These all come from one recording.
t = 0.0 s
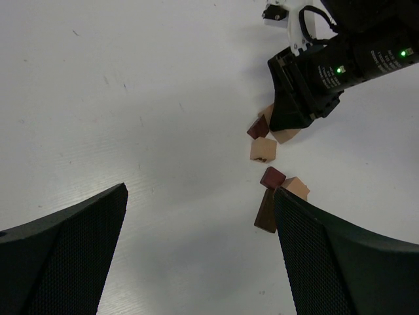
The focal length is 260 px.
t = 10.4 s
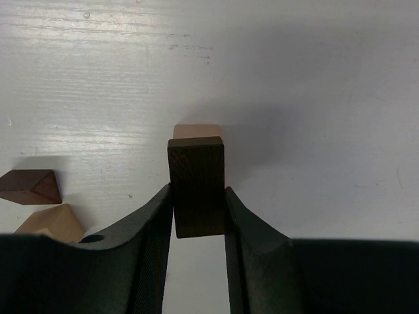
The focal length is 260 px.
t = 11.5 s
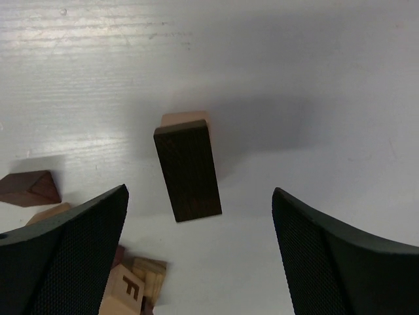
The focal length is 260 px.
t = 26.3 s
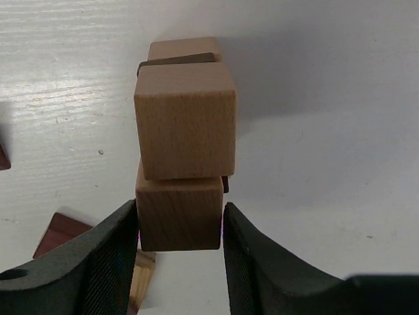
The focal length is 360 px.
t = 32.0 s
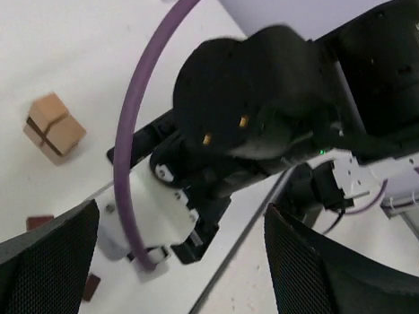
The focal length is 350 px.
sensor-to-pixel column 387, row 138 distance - 19.3 cm
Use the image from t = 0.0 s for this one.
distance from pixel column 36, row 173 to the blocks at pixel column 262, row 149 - 31.1 cm
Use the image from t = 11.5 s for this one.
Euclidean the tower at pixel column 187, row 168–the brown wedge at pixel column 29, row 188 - 10.5 cm
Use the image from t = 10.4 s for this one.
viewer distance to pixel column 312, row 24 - 15.4 cm
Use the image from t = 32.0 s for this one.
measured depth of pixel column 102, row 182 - 48.1 cm
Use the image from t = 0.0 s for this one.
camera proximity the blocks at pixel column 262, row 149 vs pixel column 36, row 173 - pixel column 36, row 173
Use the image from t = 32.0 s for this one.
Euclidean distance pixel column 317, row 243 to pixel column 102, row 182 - 42.3 cm
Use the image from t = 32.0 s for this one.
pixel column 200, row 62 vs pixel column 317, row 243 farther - pixel column 200, row 62
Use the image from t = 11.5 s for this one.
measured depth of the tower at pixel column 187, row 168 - 14.5 cm
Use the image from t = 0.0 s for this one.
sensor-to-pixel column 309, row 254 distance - 9.5 cm
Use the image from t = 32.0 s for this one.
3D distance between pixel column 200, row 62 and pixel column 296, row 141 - 6.9 cm
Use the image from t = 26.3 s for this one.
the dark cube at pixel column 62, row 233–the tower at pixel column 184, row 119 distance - 13.6 cm
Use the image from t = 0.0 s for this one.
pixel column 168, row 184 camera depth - 36.3 cm
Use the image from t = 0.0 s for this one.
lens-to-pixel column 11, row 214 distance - 30.9 cm
